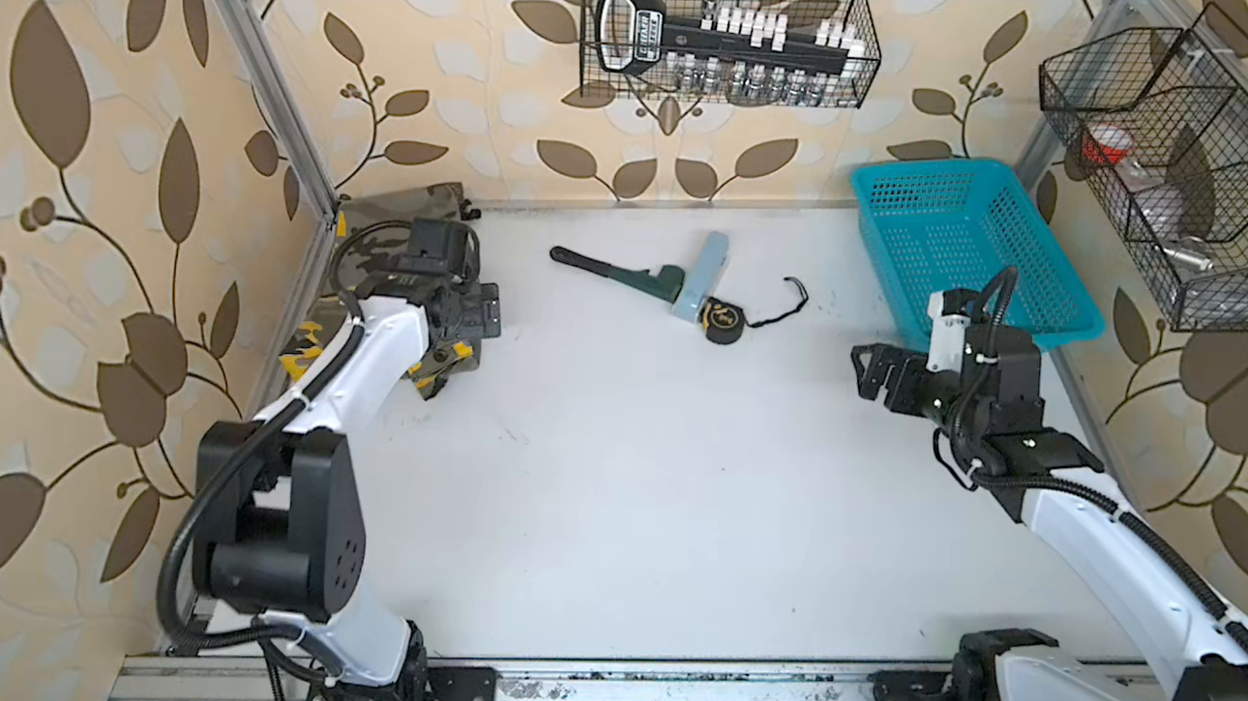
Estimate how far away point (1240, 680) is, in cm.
40.8
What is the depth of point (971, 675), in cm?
66.5
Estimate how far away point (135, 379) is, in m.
0.80
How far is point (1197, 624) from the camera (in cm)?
44.6
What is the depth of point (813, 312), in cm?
109.9
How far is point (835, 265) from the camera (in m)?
1.15
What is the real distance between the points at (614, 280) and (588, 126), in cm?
25.2
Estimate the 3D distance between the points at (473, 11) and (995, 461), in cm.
83.6
